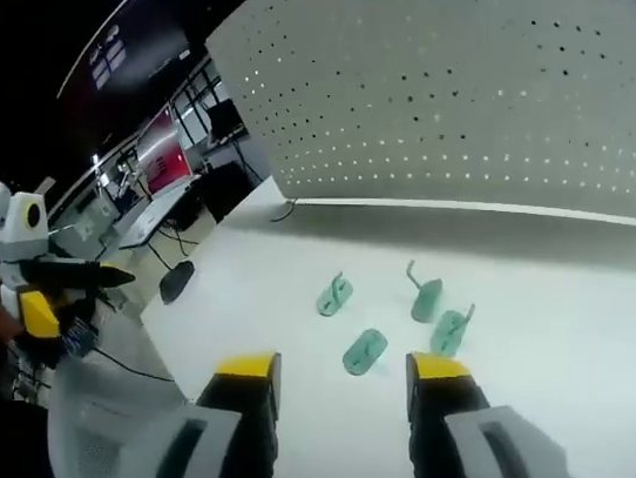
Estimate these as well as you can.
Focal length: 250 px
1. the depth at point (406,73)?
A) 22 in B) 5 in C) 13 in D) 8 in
D)
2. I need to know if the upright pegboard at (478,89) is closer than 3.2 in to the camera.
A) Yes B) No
B)
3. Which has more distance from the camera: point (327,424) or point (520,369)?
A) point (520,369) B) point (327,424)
B)
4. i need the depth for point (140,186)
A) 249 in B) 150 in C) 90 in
B)
